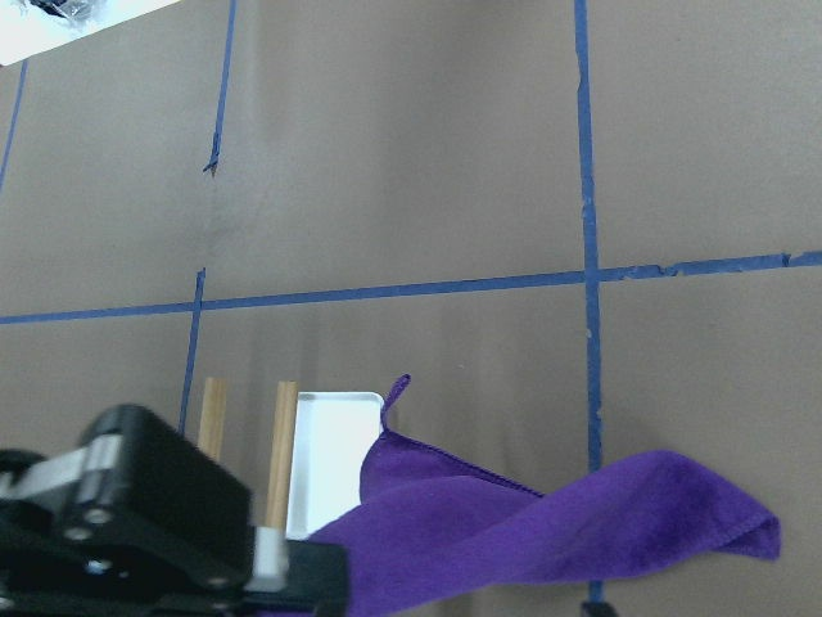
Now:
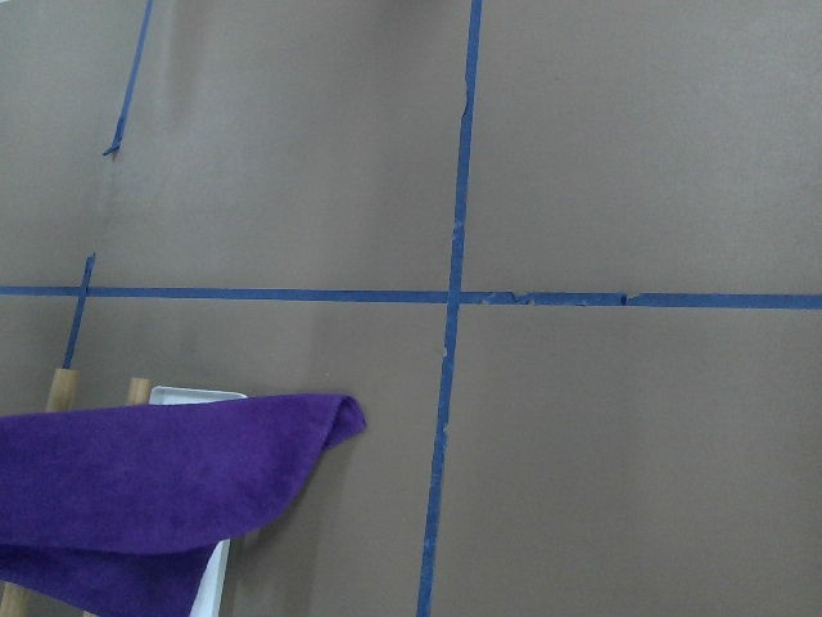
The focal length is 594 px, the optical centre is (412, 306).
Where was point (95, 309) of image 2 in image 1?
[211, 321]
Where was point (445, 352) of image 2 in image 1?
[589, 333]
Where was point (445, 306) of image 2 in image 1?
[582, 286]
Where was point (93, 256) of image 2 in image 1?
[203, 271]
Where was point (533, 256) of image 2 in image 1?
[675, 225]
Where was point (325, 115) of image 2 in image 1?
[428, 106]
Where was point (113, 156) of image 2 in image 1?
[212, 171]
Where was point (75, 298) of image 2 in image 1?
[189, 313]
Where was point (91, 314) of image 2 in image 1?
[207, 327]
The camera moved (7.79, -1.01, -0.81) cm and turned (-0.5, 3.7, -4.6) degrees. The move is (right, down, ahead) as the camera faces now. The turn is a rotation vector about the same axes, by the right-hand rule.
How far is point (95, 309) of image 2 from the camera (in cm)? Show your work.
Match in image 1: (211, 321)
Lens distortion: small
With the camera's turn undone = (211, 321) rotated by (0.5, -3.7, 4.6) degrees = (167, 298)
Disparity in x = 167 - 95 = 72 px
Pixels from centre = 167 - 412 = -245 px
Depth = (focal length × move right - pixels from centre × move ahead) / disparity = (594 × 7.79 - (-245) × (-0.81)) / 72 = (4627.26 - 198.45) / 72 = 4428.81 / 72 = 61.5 cm
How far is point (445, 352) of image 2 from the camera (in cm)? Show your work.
Match in image 1: (589, 333)
Lens distortion: small
With the camera's turn undone = (589, 333) rotated by (0.5, -3.7, 4.6) degrees = (545, 340)
Disparity in x = 545 - 445 = 100 px
Pixels from centre = 545 - 412 = 133 px
Depth = (focal length × move right - pixels from centre × move ahead) / disparity = (594 × 7.79 - 133 × (-0.81)) / 100 = (4627.26 - (-107.73)) / 100 = 4734.99 / 100 = 47.3 cm
